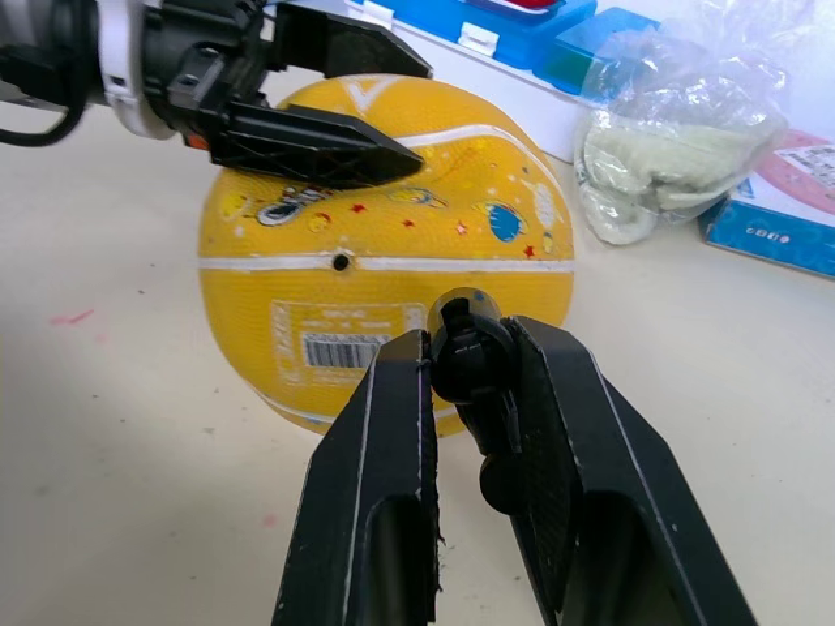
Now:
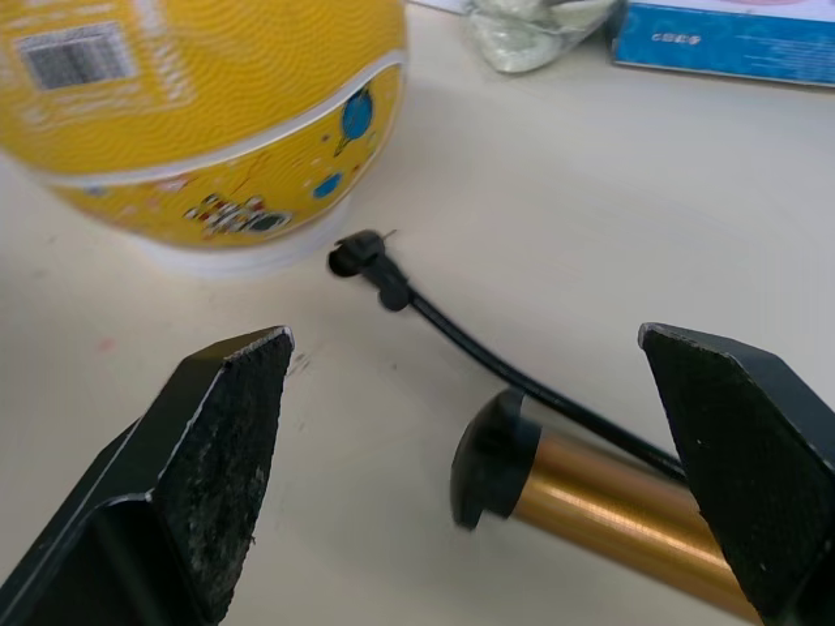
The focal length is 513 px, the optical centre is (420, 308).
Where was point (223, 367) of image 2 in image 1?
on the gripper
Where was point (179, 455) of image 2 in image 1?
on the gripper
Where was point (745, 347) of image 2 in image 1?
on the gripper
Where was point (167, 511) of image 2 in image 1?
on the gripper
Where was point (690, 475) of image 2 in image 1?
on the gripper
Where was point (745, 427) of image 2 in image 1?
on the gripper
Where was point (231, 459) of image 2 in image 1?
on the gripper
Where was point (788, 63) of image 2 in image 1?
out of view
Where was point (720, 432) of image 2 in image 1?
on the gripper
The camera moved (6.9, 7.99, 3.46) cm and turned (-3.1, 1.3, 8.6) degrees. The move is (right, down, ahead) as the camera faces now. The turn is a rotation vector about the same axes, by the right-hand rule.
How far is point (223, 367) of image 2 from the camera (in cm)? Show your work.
In image 1: it moves with the camera, so can't triangulate
Estimated depth ≈ 7.3 cm
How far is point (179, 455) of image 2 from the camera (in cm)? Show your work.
In image 1: it moves with the camera, so can't triangulate
Estimated depth ≈ 6.0 cm
